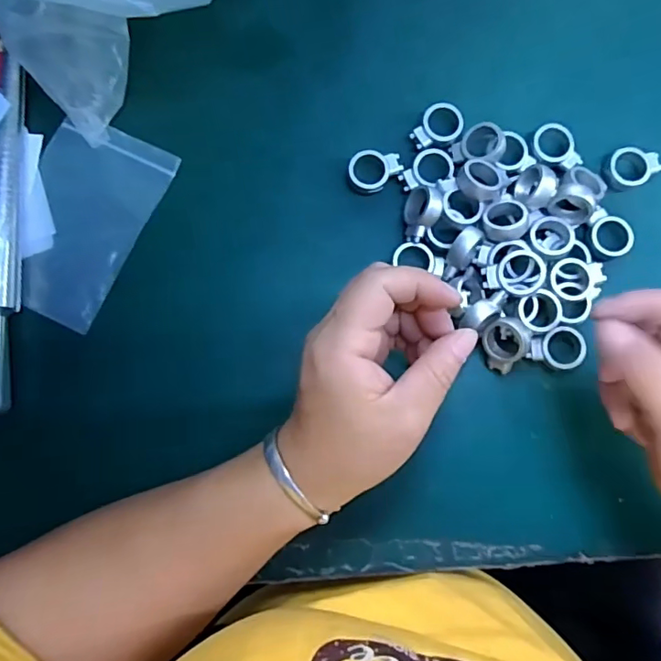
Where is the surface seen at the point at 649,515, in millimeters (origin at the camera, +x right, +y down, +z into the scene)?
(189, 109, 316)

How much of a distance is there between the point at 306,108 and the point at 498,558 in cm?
30.1

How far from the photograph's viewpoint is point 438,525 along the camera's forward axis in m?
0.314

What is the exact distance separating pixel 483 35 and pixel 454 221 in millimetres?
141

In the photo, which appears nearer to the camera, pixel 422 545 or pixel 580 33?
pixel 422 545

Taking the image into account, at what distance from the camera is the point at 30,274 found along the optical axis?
327 mm

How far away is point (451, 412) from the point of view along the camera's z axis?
0.323 metres

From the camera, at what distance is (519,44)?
1.145 ft

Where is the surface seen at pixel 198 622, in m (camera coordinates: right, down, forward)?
(-0.065, 0.143, 0.266)

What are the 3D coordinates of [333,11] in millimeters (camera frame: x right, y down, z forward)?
(3, -214, 349)

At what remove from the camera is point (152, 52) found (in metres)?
0.322

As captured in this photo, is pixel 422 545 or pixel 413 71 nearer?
pixel 422 545

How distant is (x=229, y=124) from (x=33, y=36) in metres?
0.123

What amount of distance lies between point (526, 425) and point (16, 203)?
0.336m

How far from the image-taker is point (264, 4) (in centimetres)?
34.1

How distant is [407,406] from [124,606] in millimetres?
152

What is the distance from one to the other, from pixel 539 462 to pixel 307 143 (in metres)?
0.245

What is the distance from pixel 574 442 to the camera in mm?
321

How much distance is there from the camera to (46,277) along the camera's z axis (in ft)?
1.076

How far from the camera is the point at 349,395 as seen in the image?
0.232 m
